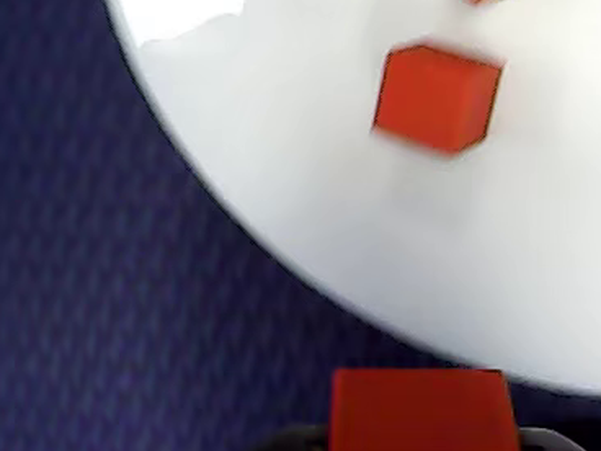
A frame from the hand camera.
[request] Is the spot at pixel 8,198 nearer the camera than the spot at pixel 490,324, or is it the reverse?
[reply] Checking the spot at pixel 8,198 against the spot at pixel 490,324, the one with less depth is the spot at pixel 490,324.
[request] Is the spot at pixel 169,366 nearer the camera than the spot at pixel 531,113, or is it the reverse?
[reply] Checking the spot at pixel 169,366 against the spot at pixel 531,113, the one with less depth is the spot at pixel 531,113.
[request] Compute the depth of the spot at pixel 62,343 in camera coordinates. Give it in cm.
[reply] Along the camera's viewing axis, the spot at pixel 62,343 is 25.0 centimetres out.
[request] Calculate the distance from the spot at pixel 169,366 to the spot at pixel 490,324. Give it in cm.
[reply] Taking depth into account, the spot at pixel 169,366 and the spot at pixel 490,324 are 8.7 centimetres apart.
